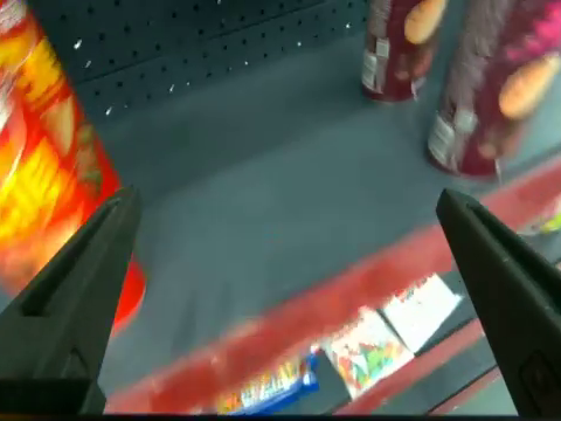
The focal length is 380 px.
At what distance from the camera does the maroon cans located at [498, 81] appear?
25.9 centimeters

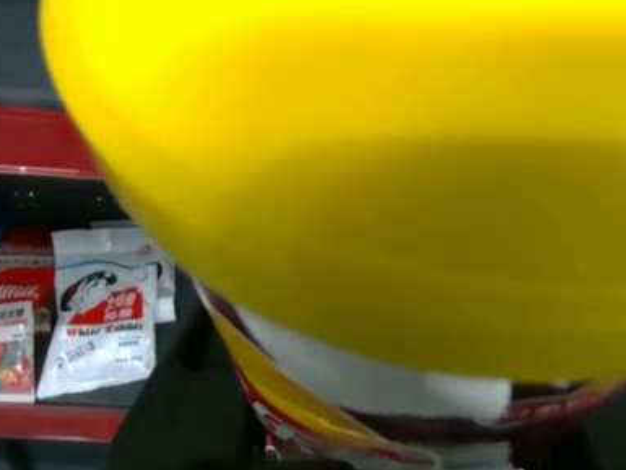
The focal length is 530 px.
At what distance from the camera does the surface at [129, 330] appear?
65.9 centimeters

